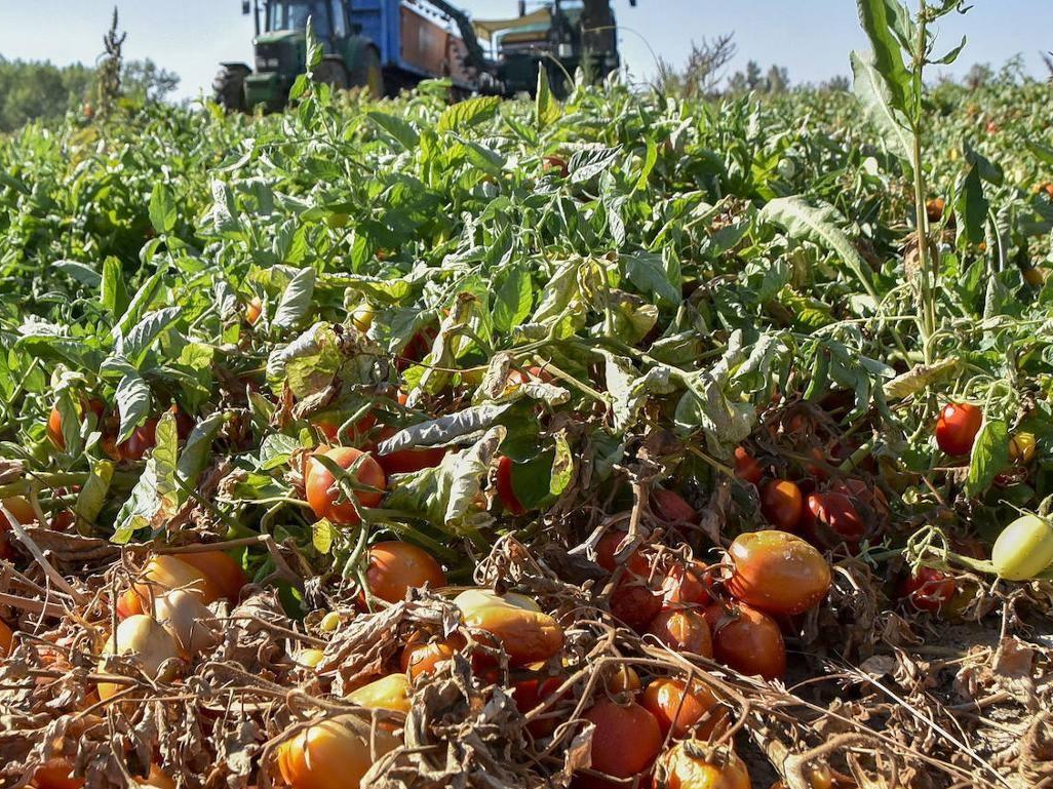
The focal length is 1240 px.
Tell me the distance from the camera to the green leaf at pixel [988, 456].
89.9 cm.
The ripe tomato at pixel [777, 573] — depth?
80.7 cm.
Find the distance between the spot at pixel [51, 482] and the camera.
92.9 cm.
